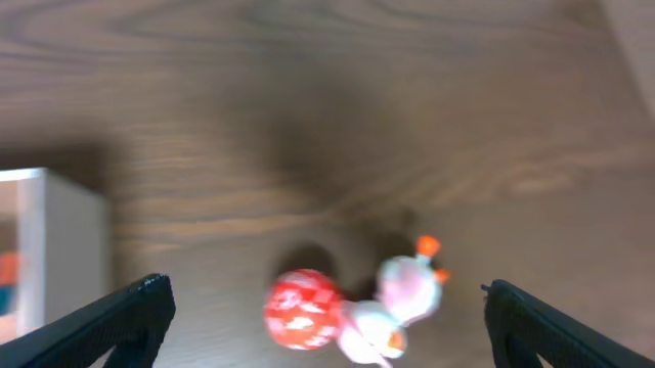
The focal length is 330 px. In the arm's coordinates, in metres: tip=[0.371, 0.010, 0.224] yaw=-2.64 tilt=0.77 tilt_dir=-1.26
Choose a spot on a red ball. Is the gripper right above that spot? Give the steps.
Red ball: pixel (303, 309)
Spot straight below the gripper: (284, 296)
Gap right in the image ≈ 0.014 m
Gap up in the image ≈ -0.009 m
Image right, in the arm's axes = (cos(yaw), sin(yaw)) = (cos(-2.64), sin(-2.64)) = (-0.877, -0.481)
Image up, in the arm's axes = (-sin(yaw), cos(yaw)) = (0.481, -0.877)
Move = gap right · image right + gap up · image up = 0.014 · (-0.877, -0.481) + (-0.009) · (0.481, -0.877) = (-0.017, 0.001) m
Goal = tip + move = (0.371, 0.010) + (-0.017, 0.001) = (0.354, 0.011) m
Length of the move = √((-0.017)² + 0.001²) = 0.017 m
Lined up (within 0.02 m)? 0.017 < 0.02, so yes
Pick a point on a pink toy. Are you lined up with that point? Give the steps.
Pink toy: pixel (394, 306)
Spot straight below the gripper: (284, 296)
Gap right in the image ≈ 0.096 m
Gap up in the image ≈ -0.007 m
Image right, in the arm's axes = (cos(yaw), sin(yaw)) = (cos(-2.64), sin(-2.64)) = (-0.877, -0.481)
Image up, in the arm's axes = (-sin(yaw), cos(yaw)) = (0.481, -0.877)
Move = gap right · image right + gap up · image up = 0.096 · (-0.877, -0.481) + (-0.007) · (0.481, -0.877) = (-0.088, -0.040) m
Goal = tip + move = (0.371, 0.010) + (-0.088, -0.040) = (0.283, -0.030) m
Length of the move = √((-0.088)² + (-0.040)²) = 0.097 m
Lined up (within 0.02 m)? 0.097 ≥ 0.02, so no
